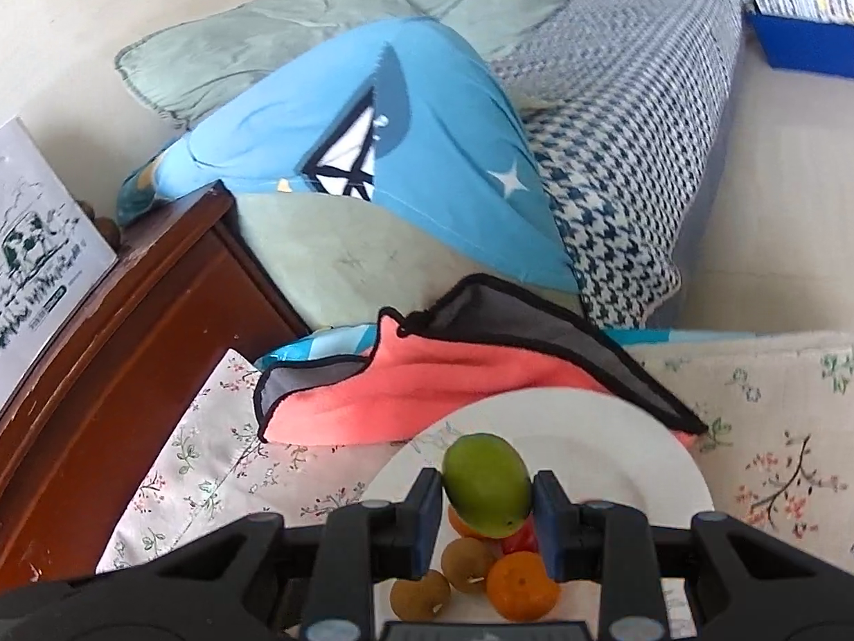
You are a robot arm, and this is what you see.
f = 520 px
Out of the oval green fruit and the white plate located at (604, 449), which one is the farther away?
the white plate
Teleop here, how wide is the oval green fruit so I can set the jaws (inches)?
0.9 inches
